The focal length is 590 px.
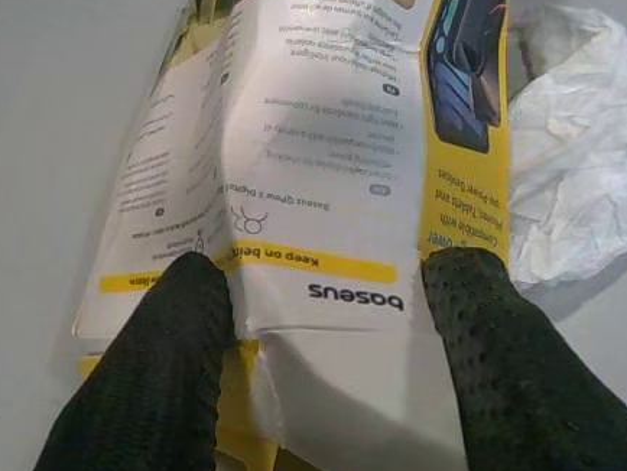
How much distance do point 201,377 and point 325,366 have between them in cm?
2.4

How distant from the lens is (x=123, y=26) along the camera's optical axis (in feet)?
0.874

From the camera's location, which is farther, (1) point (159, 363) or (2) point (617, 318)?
(2) point (617, 318)

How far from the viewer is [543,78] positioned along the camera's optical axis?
16.1cm

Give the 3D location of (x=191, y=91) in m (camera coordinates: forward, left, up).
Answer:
(0.147, 0.031, 0.036)

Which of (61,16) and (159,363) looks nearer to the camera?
(159,363)

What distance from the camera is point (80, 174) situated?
225 mm

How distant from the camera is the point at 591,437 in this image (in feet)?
0.205

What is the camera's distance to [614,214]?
136mm

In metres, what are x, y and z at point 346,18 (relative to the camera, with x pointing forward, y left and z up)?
(0.127, -0.007, 0.047)

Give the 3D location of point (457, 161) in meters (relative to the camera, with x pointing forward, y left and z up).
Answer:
(0.128, -0.030, 0.016)

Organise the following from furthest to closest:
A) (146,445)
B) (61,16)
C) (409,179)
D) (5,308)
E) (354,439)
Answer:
(61,16), (5,308), (409,179), (354,439), (146,445)

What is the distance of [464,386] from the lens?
82mm

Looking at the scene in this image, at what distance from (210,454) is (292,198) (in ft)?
0.160

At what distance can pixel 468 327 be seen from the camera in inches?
3.34

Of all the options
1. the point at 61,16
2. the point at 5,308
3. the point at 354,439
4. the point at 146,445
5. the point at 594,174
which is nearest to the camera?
the point at 146,445

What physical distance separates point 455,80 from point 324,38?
0.032 meters

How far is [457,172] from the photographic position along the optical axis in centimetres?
12.6

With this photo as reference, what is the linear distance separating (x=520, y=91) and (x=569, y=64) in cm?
1.4

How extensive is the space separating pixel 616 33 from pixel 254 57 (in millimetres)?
97

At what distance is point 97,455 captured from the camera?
59mm

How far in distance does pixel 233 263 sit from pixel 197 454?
0.127 ft

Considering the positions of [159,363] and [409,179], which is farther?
[409,179]
